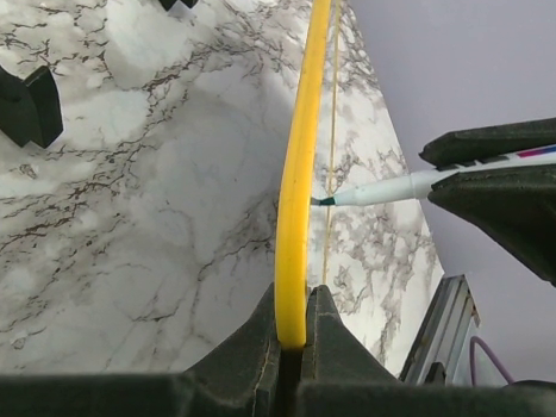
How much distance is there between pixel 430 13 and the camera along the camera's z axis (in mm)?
592

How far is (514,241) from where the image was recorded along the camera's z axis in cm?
16.7

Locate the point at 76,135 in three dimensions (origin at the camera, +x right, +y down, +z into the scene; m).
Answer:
(-0.092, -0.033, 0.226)

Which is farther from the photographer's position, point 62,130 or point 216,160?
point 216,160

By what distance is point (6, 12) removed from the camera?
0.215m

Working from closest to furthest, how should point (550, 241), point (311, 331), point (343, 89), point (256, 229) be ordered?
1. point (311, 331)
2. point (550, 241)
3. point (256, 229)
4. point (343, 89)

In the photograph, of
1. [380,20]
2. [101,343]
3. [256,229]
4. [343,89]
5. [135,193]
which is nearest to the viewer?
[101,343]

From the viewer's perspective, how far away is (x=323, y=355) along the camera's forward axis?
0.280 feet

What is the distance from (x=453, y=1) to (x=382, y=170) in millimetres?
236

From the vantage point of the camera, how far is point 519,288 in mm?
659

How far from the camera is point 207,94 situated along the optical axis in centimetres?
31.2

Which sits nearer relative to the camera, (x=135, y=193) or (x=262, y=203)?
(x=135, y=193)

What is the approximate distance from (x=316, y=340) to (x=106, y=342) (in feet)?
0.475

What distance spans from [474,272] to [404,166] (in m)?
0.214

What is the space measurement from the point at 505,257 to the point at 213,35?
1.729ft

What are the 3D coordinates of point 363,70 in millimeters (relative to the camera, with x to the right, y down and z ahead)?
(105, -168, 573)

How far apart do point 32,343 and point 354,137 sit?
1.246ft

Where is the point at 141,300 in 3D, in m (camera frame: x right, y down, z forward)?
(-0.065, 0.045, 0.228)

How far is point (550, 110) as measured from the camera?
560 millimetres

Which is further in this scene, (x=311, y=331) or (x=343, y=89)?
(x=343, y=89)

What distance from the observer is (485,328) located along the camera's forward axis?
0.709m

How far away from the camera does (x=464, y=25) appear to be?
0.577m

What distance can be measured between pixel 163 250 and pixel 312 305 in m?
0.147
